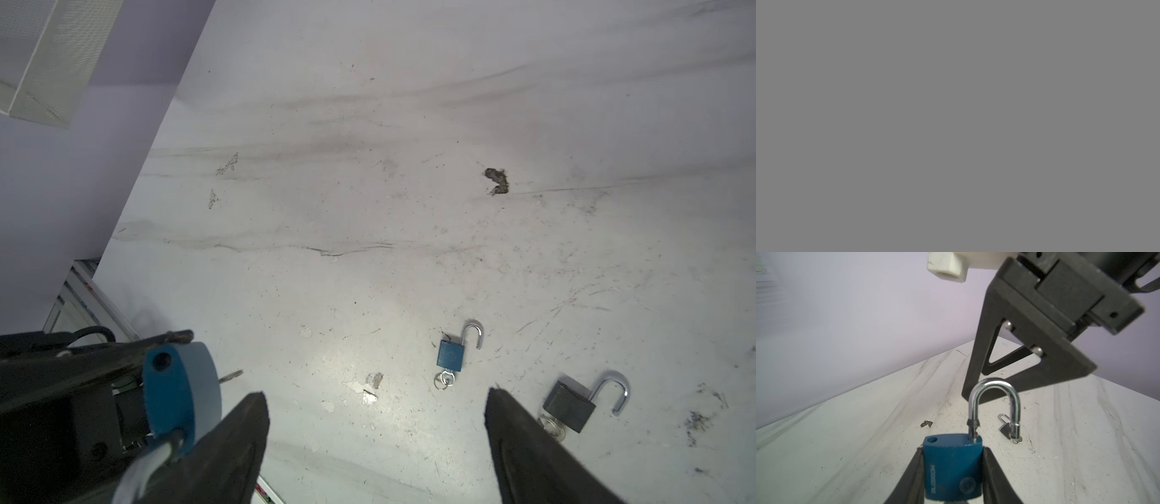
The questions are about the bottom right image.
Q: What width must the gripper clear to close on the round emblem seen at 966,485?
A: 1.0 cm
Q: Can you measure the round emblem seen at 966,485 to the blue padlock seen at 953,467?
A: 1.3 cm
